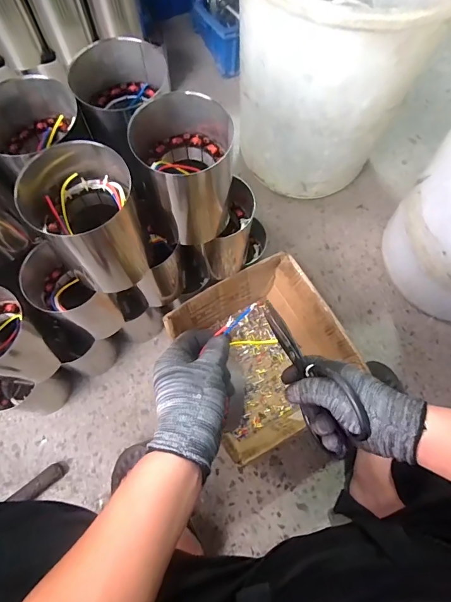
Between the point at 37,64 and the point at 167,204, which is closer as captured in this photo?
the point at 167,204

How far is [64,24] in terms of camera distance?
32.84 inches

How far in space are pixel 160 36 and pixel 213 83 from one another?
196mm

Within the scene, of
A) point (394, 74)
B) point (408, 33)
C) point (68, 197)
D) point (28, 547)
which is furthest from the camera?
point (394, 74)

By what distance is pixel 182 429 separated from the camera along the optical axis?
1.058ft

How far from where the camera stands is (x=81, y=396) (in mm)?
783

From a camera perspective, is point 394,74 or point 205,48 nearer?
point 394,74

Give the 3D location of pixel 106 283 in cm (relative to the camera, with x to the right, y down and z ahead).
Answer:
(-17.4, -2.5, 54.1)

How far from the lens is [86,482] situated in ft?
2.401

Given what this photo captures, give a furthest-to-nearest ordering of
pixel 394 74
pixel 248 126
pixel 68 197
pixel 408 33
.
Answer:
pixel 248 126, pixel 394 74, pixel 408 33, pixel 68 197

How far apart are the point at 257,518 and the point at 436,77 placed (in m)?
1.354

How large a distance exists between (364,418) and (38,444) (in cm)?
67.2

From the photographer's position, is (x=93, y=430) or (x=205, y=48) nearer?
(x=93, y=430)

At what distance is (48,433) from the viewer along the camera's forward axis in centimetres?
75.7

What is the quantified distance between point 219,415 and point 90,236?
0.845ft

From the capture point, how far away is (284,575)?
1.147 ft

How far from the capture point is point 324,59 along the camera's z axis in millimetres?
580

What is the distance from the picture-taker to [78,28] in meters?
0.851

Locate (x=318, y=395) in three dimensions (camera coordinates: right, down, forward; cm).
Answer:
(9.5, 9.7, 38.1)

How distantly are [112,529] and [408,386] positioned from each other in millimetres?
705

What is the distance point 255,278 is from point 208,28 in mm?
777

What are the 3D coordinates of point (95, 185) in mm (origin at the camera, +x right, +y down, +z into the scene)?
(-164, -145, 466)

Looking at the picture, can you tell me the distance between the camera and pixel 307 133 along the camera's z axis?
2.400 ft
